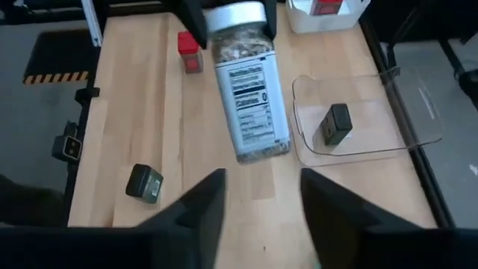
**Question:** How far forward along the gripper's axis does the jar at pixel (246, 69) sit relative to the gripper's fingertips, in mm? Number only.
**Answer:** 70

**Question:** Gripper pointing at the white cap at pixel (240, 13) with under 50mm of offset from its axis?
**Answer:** no

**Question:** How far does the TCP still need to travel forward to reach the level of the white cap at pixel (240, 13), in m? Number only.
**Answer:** 0.074

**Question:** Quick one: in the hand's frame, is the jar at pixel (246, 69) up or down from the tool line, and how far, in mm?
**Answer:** up 40

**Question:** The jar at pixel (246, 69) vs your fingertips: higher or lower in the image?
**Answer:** higher

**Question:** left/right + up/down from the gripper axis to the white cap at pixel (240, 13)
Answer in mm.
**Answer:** left 11 and up 75

